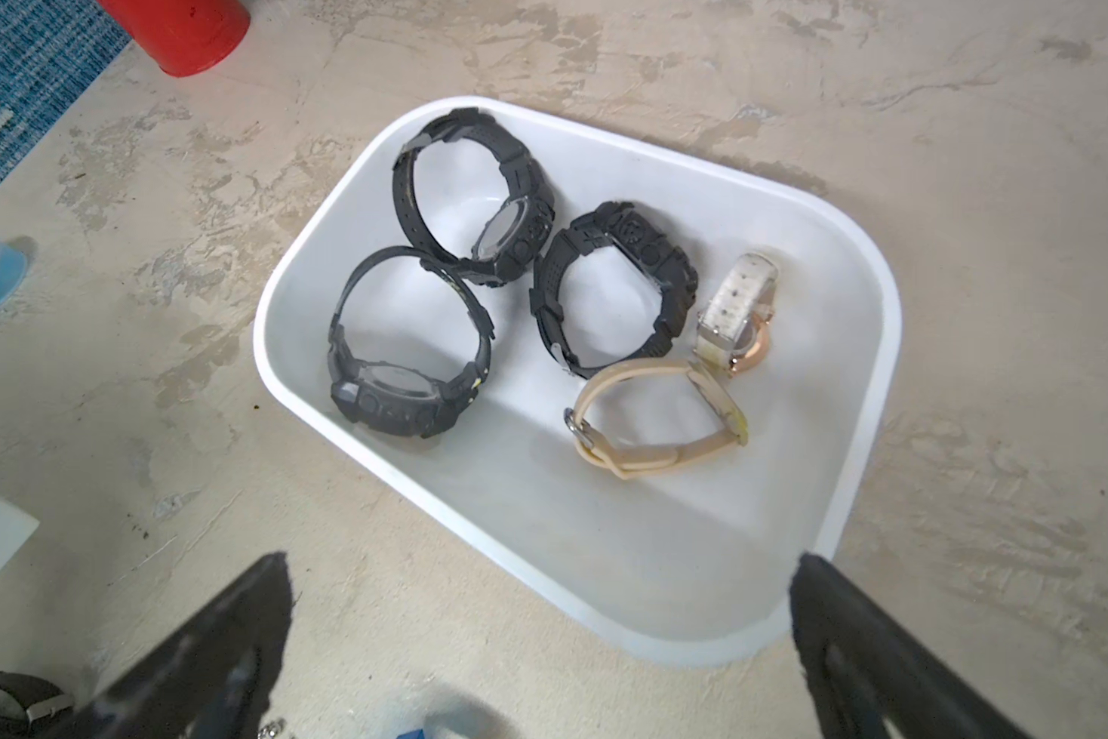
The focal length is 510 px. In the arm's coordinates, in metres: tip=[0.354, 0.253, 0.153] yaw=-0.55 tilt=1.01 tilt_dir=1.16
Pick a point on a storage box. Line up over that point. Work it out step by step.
Storage box: at (869, 324)
Spot straight below the gripper: (594, 606)
Gap right in the image: about 0.101 m
Gap up in the image: about 0.082 m
Image right, in the arm's axes = (cos(yaw), sin(yaw)) = (cos(-0.55), sin(-0.55)) = (0.853, -0.523)
Image up, in the arm's axes = (-sin(yaw), cos(yaw)) = (0.523, 0.853)
Move = gap right * image right + gap up * image up = 0.101 * (0.853, -0.523) + 0.082 * (0.523, 0.853) = (0.129, 0.017) m
Target = tip + move = (0.354, 0.253) + (0.129, 0.017) = (0.483, 0.270) m
Length of the move = sqrt(0.129^2 + 0.017^2) = 0.130 m
Lined up before moving (within 0.02 m)? 0.130 >= 0.02, so no
